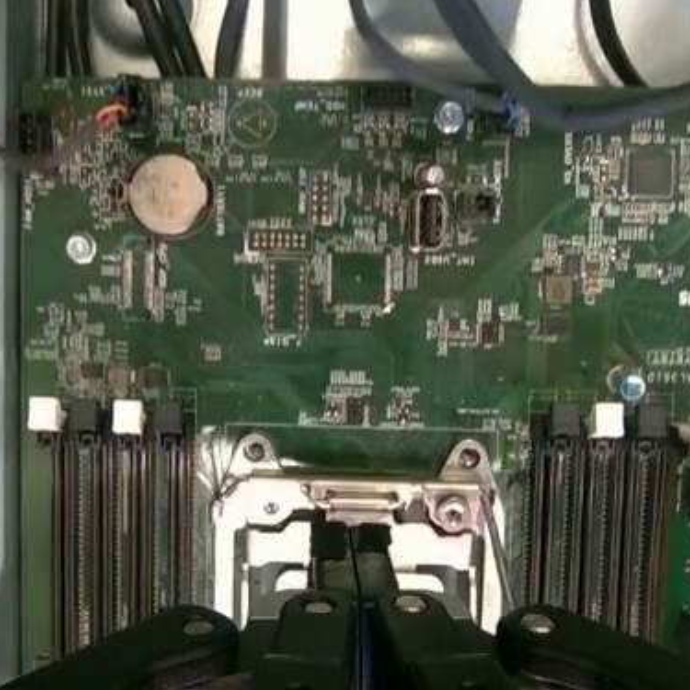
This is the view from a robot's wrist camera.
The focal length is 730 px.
If the robot picked up the green board at pixel x=370, y=286, it would carry it to the chip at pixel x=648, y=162 by moving it to the right in the frame.
In this shot, the vertical image direction of the green board at pixel x=370, y=286 with respect to the chip is down.
